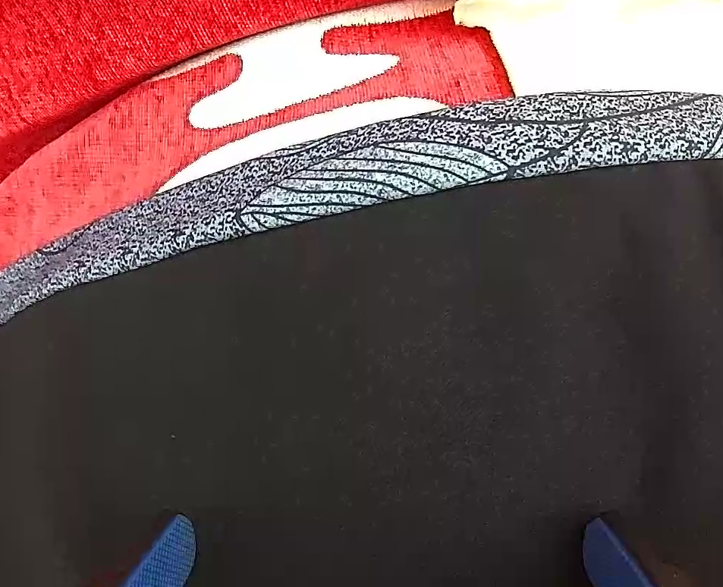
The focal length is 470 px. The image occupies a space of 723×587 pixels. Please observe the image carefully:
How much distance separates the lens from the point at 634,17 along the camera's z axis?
15.9 centimetres

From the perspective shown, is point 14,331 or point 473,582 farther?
point 14,331

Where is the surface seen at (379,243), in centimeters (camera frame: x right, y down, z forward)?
(0.5, -1.5, 14.3)

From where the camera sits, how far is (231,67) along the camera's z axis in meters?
0.203

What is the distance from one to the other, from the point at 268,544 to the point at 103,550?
0.064m

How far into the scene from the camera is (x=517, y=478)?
0.115 metres

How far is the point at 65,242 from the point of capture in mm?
159

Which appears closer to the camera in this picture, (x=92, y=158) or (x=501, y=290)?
(x=501, y=290)

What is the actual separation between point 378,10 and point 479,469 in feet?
0.665

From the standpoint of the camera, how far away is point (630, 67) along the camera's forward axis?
0.155 metres

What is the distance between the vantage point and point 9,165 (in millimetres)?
227

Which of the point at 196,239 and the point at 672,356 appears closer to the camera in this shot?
the point at 672,356

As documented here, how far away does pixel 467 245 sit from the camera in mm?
135

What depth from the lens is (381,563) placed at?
0.363 feet

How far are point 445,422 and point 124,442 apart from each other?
0.342 ft

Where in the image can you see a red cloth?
[79,13]

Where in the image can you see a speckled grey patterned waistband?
(382, 172)

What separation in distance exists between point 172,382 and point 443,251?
9.4 cm

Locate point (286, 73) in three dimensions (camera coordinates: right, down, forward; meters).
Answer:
(-0.035, -0.102, 0.197)
